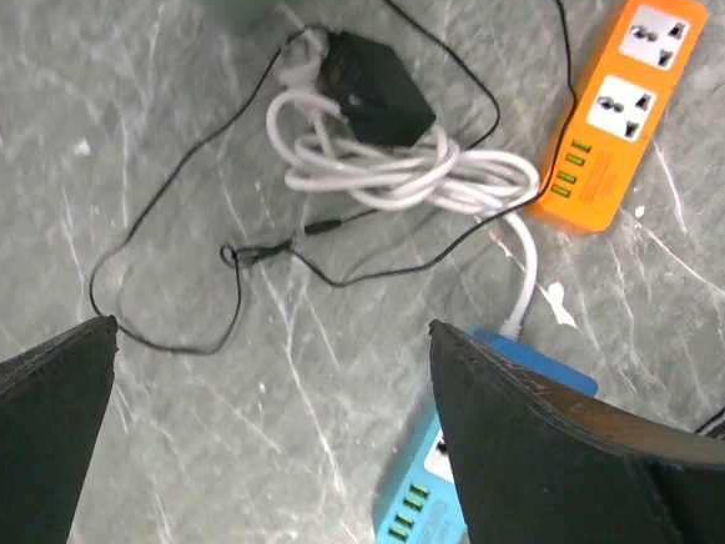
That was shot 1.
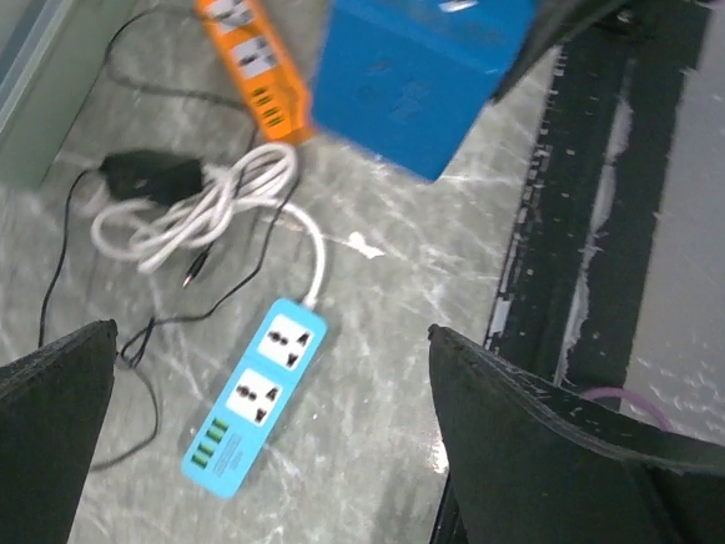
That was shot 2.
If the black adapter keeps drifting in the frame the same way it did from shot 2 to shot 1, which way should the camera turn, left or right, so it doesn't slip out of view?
right
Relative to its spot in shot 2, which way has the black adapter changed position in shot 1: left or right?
right
